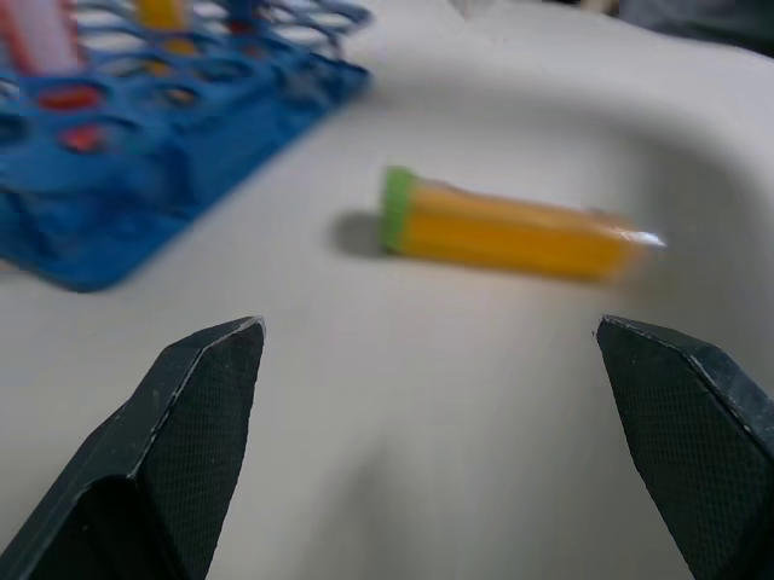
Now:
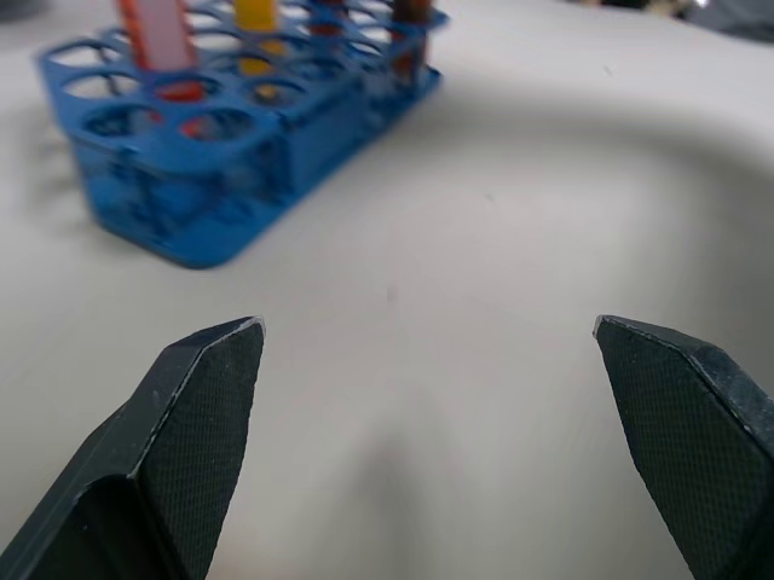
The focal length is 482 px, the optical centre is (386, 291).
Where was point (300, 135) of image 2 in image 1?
[200, 143]
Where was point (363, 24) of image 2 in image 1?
[280, 22]
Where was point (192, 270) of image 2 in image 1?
[81, 292]
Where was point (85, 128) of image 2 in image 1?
out of view
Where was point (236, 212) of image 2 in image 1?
[133, 227]
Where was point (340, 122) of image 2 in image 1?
[251, 127]
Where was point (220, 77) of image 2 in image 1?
[110, 81]
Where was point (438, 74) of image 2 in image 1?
[365, 72]
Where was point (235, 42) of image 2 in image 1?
[135, 42]
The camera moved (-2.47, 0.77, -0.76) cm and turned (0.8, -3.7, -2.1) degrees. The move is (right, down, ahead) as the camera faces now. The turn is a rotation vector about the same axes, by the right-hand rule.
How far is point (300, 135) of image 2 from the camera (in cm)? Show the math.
Match in image 1: (200, 143)
Lens distortion: small
Without the rotation = (200, 143) rotated by (-0.8, 3.7, 2.1) degrees = (241, 148)
Parallax in x = 241 − 300 = -59 px
Pixels from centre = 241 − 386 = -145 px
Depth = (focal length × move right − pixels from centre × move ahead) / parallax = (482 × (-2.47) − (-145) × (-0.76)) / (-59) = (-1190.54 − 110.2) / (-59) = -1300.74 / (-59) = 22.0 cm
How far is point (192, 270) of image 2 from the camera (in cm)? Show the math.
Match in image 1: (81, 292)
Lens distortion: small
Without the rotation = (81, 292) rotated by (-0.8, 3.7, 2.1) degrees = (123, 288)
Parallax in x = 123 − 192 = -69 px
Pixels from centre = 123 − 386 = -263 px
Depth = (focal length × move right − pixels from centre × move ahead) / parallax = (482 × (-2.47) − (-263) × (-0.76)) / (-69) = (-1190.54 − 199.88) / (-69) = -1390.42 / (-69) = 20.2 cm
